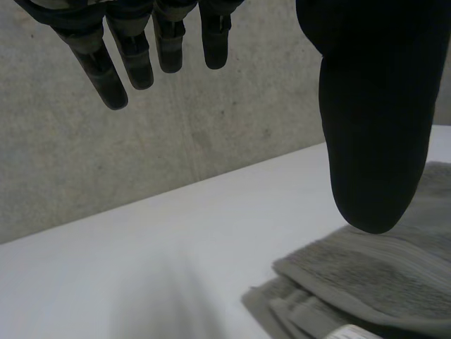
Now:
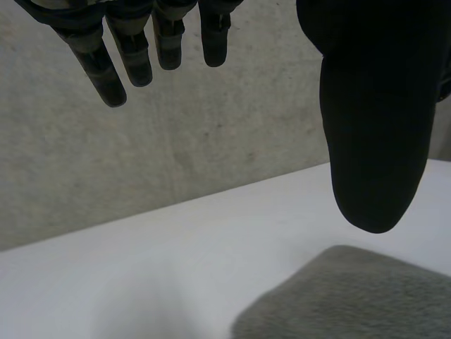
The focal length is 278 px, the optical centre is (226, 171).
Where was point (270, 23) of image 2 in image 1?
out of view
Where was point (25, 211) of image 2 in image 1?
[54, 194]
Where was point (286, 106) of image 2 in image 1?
[300, 81]
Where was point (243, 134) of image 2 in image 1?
[258, 110]
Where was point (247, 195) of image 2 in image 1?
[266, 171]
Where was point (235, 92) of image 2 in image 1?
[248, 68]
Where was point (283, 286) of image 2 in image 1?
[314, 246]
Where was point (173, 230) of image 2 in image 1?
[197, 205]
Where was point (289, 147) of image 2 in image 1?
[305, 122]
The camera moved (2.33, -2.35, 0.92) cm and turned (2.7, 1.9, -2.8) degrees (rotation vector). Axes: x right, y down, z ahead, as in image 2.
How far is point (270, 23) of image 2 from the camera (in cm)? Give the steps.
In image 1: out of view, so can't triangulate
Estimated depth ≈ 69.7 cm
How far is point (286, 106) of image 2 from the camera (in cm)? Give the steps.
In image 1: (300, 81)
Lens distortion: small
With the camera's turn undone = (300, 81) rotated by (-2.7, -1.9, 2.8) degrees = (293, 99)
Parallax in x = 293 - 286 = 7 px, too small to triangulate
Estimated depth ≈ 76.1 cm
